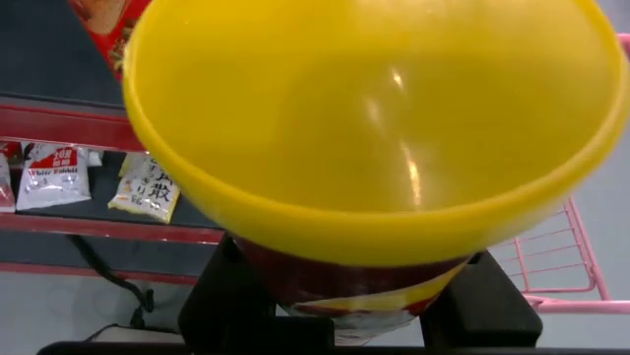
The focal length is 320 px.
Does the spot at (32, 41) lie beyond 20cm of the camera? yes
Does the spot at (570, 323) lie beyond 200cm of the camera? no
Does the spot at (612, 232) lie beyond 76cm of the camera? yes
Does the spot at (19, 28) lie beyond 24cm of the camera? yes
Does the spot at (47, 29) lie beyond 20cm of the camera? yes
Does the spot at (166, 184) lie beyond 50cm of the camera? yes
